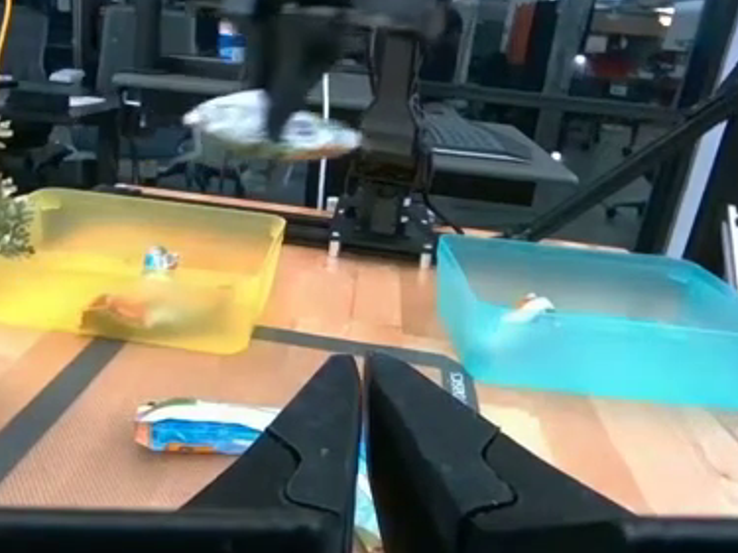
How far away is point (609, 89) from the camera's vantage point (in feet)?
10.657

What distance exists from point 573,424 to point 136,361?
0.317 metres

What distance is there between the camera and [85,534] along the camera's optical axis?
3.3cm

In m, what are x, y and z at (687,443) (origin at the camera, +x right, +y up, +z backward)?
(0.217, -0.115, -0.471)

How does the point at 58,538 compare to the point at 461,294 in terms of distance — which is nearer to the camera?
the point at 58,538

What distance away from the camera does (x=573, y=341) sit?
48.7cm

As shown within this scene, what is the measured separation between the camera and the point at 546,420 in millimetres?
469

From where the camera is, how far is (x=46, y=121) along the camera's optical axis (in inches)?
68.97

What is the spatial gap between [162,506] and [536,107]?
312.6 cm

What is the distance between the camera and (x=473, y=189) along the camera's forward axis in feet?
3.507

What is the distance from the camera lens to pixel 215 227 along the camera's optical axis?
0.632 m

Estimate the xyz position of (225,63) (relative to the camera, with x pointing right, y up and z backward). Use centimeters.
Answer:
(-25.9, 38.2, -111.3)

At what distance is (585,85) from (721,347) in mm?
3006

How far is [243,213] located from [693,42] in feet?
10.925

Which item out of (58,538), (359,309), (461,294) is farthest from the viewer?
(359,309)

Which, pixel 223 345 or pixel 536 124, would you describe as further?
pixel 536 124

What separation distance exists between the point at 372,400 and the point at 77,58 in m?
3.412

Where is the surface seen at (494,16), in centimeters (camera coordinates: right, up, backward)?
(57.6, 121.3, -304.5)

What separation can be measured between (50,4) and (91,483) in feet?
10.689

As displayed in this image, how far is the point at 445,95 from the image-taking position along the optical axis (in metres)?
3.087

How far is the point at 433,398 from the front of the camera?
0.086 m

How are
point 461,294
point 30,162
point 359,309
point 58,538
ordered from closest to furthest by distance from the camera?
point 58,538
point 461,294
point 359,309
point 30,162

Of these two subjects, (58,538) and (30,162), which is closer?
(58,538)
